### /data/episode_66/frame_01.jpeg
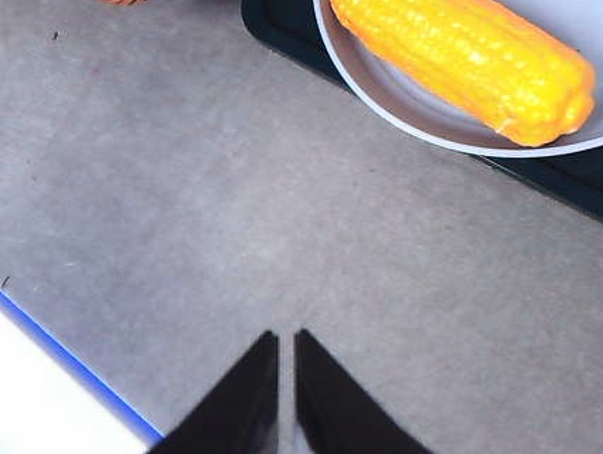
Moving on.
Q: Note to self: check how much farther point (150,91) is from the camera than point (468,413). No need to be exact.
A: About 3 inches
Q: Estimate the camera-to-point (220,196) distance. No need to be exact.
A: About 14 inches
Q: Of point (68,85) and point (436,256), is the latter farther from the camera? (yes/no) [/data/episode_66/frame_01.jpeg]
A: No
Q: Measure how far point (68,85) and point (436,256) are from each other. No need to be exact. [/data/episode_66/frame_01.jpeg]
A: About 10 inches
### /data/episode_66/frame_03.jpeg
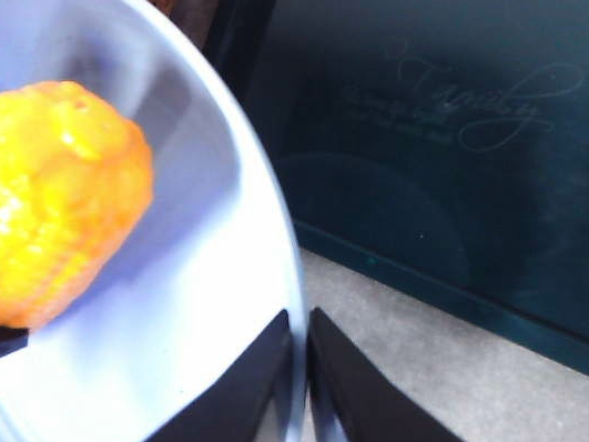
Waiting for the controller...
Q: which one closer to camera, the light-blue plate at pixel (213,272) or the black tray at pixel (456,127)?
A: The light-blue plate
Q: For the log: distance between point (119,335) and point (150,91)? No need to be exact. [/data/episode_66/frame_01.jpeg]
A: About 6 inches
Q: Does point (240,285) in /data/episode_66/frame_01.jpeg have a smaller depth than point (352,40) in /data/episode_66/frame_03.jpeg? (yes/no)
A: No
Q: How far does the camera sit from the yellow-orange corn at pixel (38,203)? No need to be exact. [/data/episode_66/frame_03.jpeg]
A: About 5 inches
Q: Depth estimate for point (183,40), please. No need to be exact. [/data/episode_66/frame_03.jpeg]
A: About 5 inches
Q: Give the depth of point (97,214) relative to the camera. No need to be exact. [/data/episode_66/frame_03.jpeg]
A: About 5 inches
